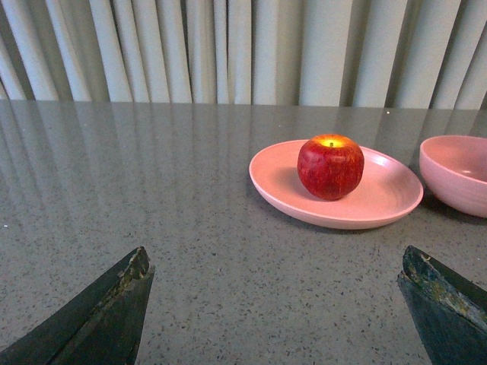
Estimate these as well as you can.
- In a per-half count of items, which half's total, left or right, does the apple add to?
- right
- After flipping this image so top swaps with bottom, is the bowl at (x=452, y=160) on the right or left?
- right
